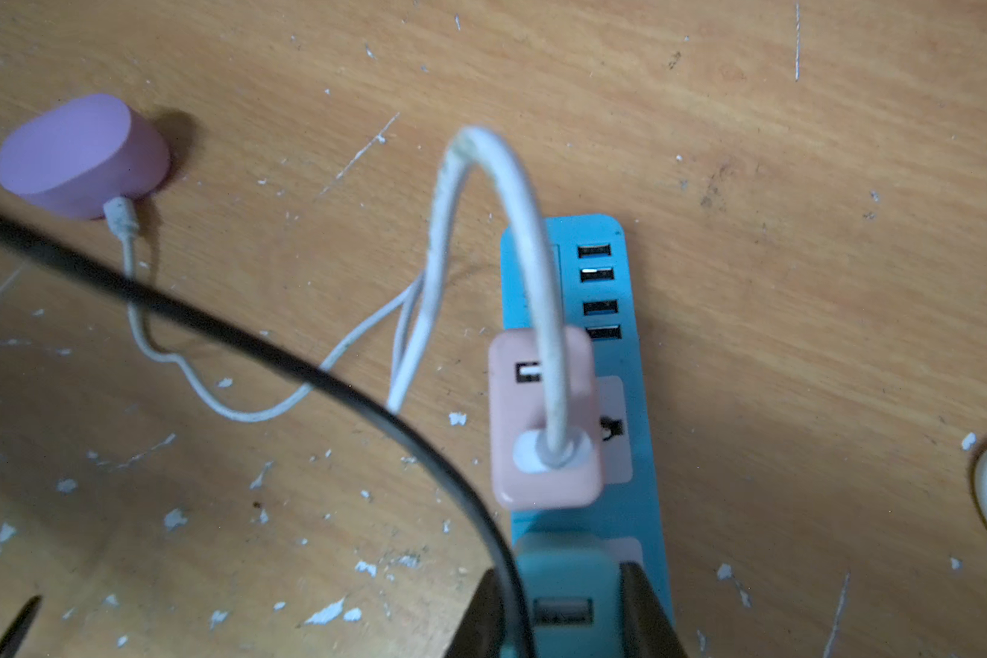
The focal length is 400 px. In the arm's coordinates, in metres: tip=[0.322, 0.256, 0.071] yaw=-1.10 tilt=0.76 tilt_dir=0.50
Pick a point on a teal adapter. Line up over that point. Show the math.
Teal adapter: pixel (562, 632)
Spot straight below the gripper: (552, 589)
Error right in the image ~ 0.003 m
Error up in the image ~ -0.004 m
Image right, in the arm's axes = (cos(yaw), sin(yaw)) = (cos(-1.10), sin(-1.10)) = (0.454, -0.891)
Image up, in the arm's axes = (-sin(yaw), cos(yaw)) = (0.891, 0.454)
Move = error right * image right + error up * image up = 0.003 * (0.454, -0.891) + (-0.004) * (0.891, 0.454) = (-0.002, -0.004) m
Target = tip + move = (0.322, 0.256) + (-0.002, -0.004) = (0.320, 0.252) m
Distance to move = sqrt((-0.002)**2 + (-0.004)**2) = 0.004 m
Lined up already (within 0.02 m)? 0.004 < 0.02, so yes
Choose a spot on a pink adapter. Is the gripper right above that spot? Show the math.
Pink adapter: pixel (527, 401)
Spot straight below the gripper: (552, 589)
Error right in the image ~ -0.005 m
Error up in the image ~ 0.038 m
Image right, in the arm's axes = (cos(yaw), sin(yaw)) = (cos(-1.10), sin(-1.10)) = (0.454, -0.891)
Image up, in the arm's axes = (-sin(yaw), cos(yaw)) = (0.891, 0.454)
Move = error right * image right + error up * image up = -0.005 * (0.454, -0.891) + 0.038 * (0.891, 0.454) = (0.032, 0.022) m
Target = tip + move = (0.322, 0.256) + (0.032, 0.022) = (0.354, 0.278) m
Distance to move = sqrt(0.032**2 + 0.022**2) = 0.039 m
Lined up (within 0.02 m)? 0.039 >= 0.02, so no
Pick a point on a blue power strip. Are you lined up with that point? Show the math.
Blue power strip: pixel (628, 350)
Spot straight below the gripper: (552, 589)
Error right in the image ~ 0.025 m
Error up in the image ~ 0.065 m
Image right, in the arm's axes = (cos(yaw), sin(yaw)) = (cos(-1.10), sin(-1.10)) = (0.454, -0.891)
Image up, in the arm's axes = (-sin(yaw), cos(yaw)) = (0.891, 0.454)
Move = error right * image right + error up * image up = 0.025 * (0.454, -0.891) + 0.065 * (0.891, 0.454) = (0.069, 0.007) m
Target = tip + move = (0.322, 0.256) + (0.069, 0.007) = (0.391, 0.263) m
Distance to move = sqrt(0.069**2 + 0.007**2) = 0.069 m
Lined up (within 0.02 m)? 0.069 >= 0.02, so no
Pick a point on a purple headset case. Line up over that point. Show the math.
Purple headset case: pixel (83, 157)
Spot straight below the gripper: (552, 589)
Error right in the image ~ -0.211 m
Error up in the image ~ 0.150 m
Image right, in the arm's axes = (cos(yaw), sin(yaw)) = (cos(-1.10), sin(-1.10)) = (0.454, -0.891)
Image up, in the arm's axes = (-sin(yaw), cos(yaw)) = (0.891, 0.454)
Move = error right * image right + error up * image up = -0.211 * (0.454, -0.891) + 0.150 * (0.891, 0.454) = (0.038, 0.256) m
Target = tip + move = (0.322, 0.256) + (0.038, 0.256) = (0.360, 0.512) m
Distance to move = sqrt(0.038**2 + 0.256**2) = 0.259 m
Lined up already (within 0.02 m)? 0.259 >= 0.02, so no
